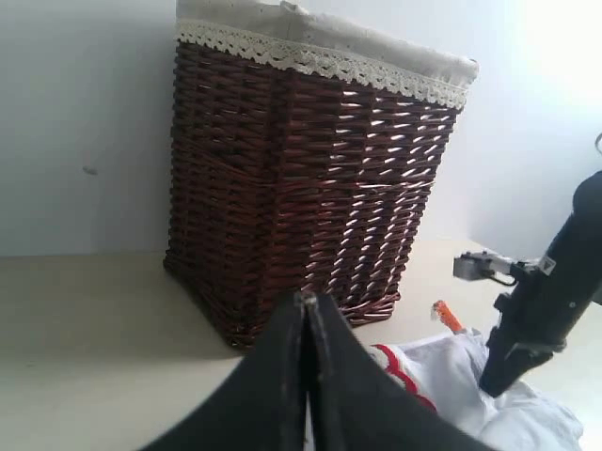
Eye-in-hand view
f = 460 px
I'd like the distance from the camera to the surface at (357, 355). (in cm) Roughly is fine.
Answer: The distance between the lens and the surface at (357, 355) is 9 centimetres.
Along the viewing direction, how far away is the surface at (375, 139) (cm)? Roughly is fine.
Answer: The distance between the lens and the surface at (375, 139) is 50 centimetres.
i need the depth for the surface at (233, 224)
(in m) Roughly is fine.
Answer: The surface at (233, 224) lies at roughly 0.50 metres from the camera.
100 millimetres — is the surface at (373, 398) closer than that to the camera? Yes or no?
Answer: Yes.
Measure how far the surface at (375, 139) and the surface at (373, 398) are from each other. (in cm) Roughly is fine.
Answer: Measured point to point, the surface at (375, 139) and the surface at (373, 398) are 45 centimetres apart.
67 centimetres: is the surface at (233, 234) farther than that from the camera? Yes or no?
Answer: No.
